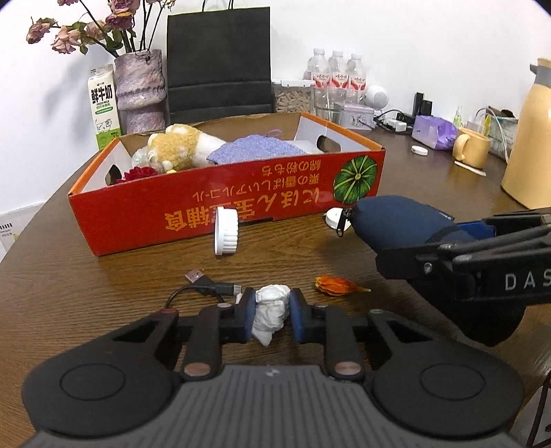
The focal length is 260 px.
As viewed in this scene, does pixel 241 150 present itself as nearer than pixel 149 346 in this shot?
No

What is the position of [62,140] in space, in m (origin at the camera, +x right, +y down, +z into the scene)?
(-0.689, -0.296, 0.591)

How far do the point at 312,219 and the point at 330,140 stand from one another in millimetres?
157

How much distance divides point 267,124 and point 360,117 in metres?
0.354

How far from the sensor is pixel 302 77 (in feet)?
2.205

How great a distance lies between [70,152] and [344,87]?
0.894m

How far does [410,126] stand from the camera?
2.380 feet

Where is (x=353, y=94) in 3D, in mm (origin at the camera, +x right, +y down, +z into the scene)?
(240, -408, 670)

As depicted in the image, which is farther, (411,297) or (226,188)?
(226,188)

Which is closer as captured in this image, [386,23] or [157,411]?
[157,411]

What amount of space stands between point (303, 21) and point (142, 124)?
1.771 ft

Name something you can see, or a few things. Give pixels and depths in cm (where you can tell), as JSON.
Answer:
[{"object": "black cable", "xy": [207, 289]}, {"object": "white cap", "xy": [226, 233], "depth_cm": 20.4}, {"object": "brown bench", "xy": [103, 286], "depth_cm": 19.0}, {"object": "red box", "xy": [224, 203]}, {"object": "orange dried flower", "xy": [336, 286], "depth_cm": 18.5}, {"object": "white paper ball", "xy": [270, 307], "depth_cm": 14.5}]

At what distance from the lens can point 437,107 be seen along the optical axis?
0.777 meters

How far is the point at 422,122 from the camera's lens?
56.9cm

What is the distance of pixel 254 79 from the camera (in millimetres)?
553

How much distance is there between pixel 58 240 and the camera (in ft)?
0.796

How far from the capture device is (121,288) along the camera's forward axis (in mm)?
190

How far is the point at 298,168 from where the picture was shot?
0.773ft
